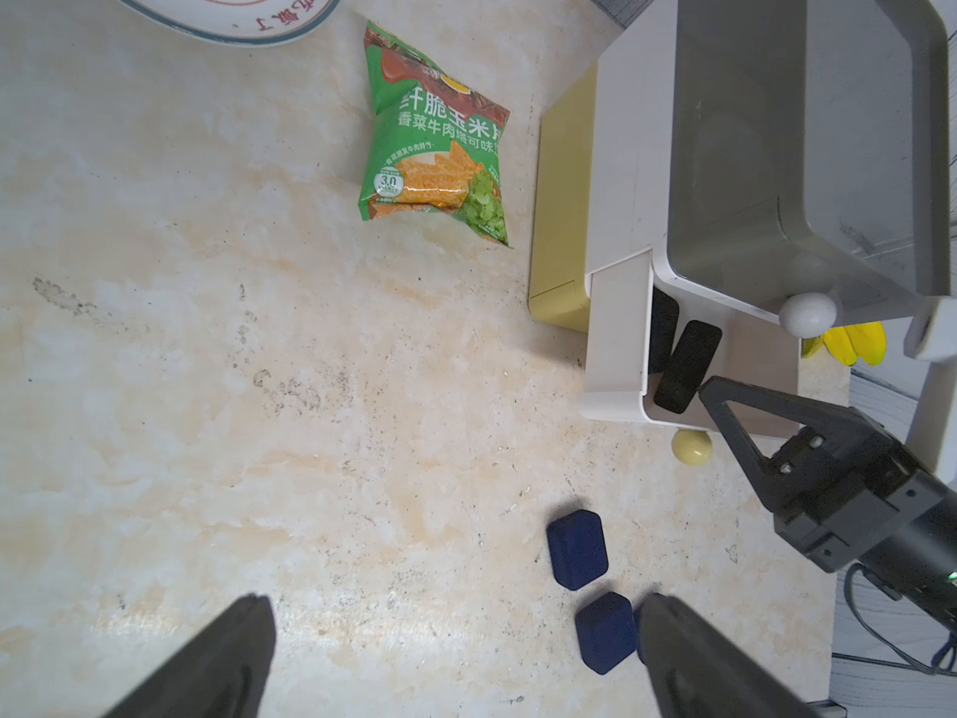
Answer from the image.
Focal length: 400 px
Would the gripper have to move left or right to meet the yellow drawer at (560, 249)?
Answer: right
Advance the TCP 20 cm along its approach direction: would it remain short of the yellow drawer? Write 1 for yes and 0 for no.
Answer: 1
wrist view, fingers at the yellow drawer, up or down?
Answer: up
